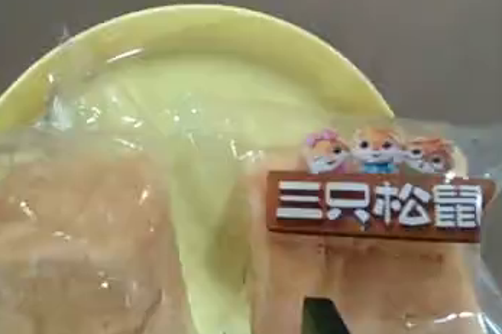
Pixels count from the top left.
On the wrist camera, does the arm need to shift up or down to be pointed dead at the yellow plate located at (x=230, y=54)?
[A] up
[B] down
[A]
How far to the side of the end effector does the yellow plate located at (x=230, y=54) lie?
[A] 0.030 metres right
[B] 0.030 metres left
[A]
From the tips of the fingers, how far forward along the approach axis is the yellow plate located at (x=230, y=54)?
[A] 0.100 metres
[B] 0.069 metres
[B]
